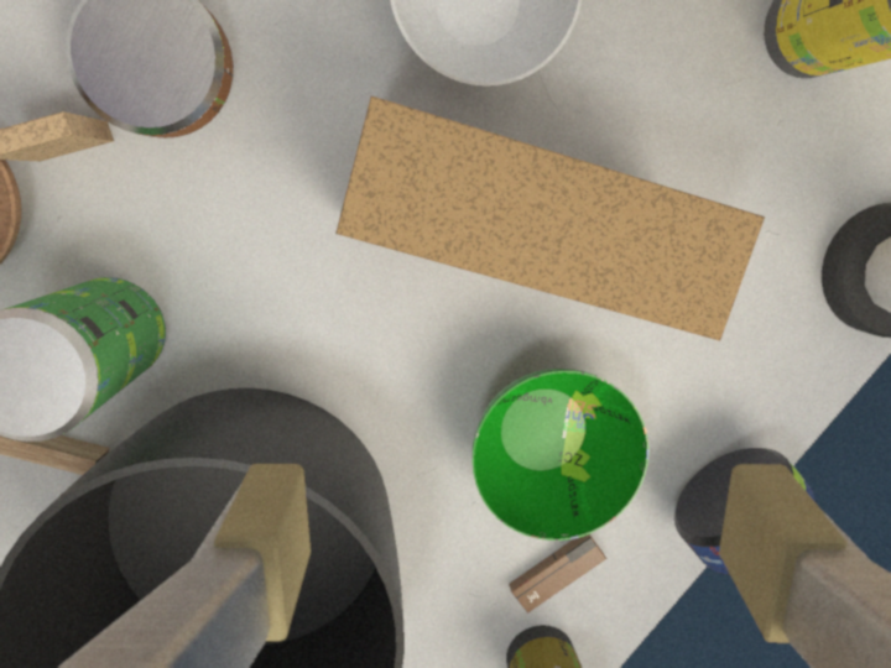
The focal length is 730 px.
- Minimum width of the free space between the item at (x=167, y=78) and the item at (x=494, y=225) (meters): 0.09 metres
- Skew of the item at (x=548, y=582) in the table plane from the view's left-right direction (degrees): 35 degrees
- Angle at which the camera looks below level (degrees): 77 degrees
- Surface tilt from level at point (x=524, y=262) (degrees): 0 degrees
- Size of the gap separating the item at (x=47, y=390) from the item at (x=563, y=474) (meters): 0.20 metres
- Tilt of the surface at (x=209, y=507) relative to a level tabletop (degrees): 0 degrees
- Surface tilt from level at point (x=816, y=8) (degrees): 90 degrees
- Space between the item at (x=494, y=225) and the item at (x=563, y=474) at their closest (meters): 0.05 metres
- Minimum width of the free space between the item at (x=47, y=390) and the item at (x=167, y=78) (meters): 0.09 metres
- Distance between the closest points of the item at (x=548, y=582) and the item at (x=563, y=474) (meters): 0.04 metres
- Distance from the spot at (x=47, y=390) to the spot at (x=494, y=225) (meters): 0.23 metres
